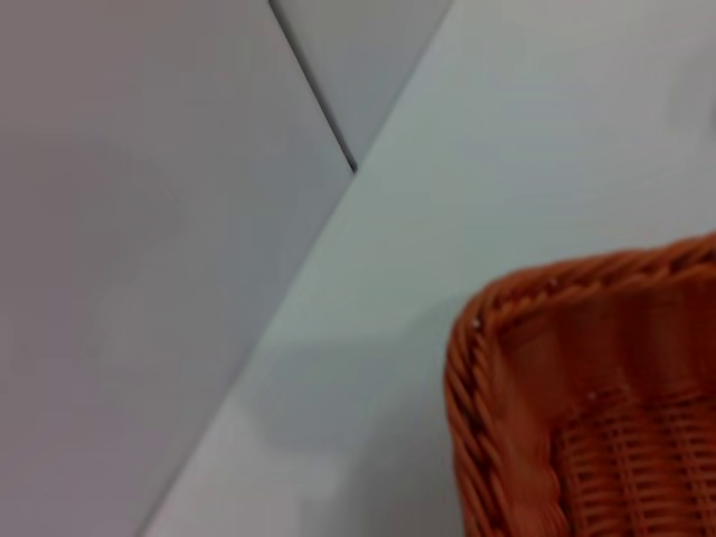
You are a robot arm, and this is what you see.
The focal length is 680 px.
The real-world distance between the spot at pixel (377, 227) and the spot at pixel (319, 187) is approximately 0.04 m.
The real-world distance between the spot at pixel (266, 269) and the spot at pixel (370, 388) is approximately 0.09 m.
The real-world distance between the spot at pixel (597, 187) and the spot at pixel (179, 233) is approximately 0.23 m.
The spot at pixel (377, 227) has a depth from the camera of 0.42 m.
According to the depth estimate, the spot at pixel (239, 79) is 0.33 m from the camera.
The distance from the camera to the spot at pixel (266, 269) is 0.39 m.
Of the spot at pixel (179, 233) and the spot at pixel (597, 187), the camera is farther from the spot at pixel (597, 187).
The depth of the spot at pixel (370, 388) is 0.38 m.
